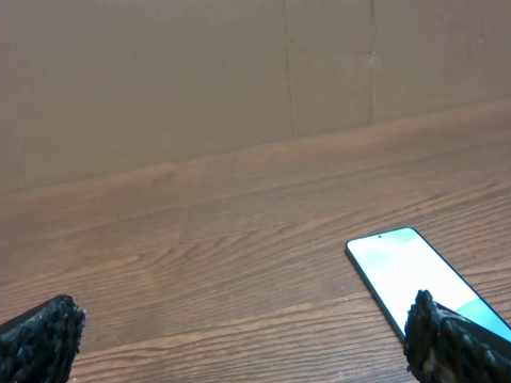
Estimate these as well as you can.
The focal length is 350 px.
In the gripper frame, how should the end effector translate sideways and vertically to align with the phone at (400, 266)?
Right: 14.1 cm; down: 12.9 cm

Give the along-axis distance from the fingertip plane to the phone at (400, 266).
Approx. 18.6 cm

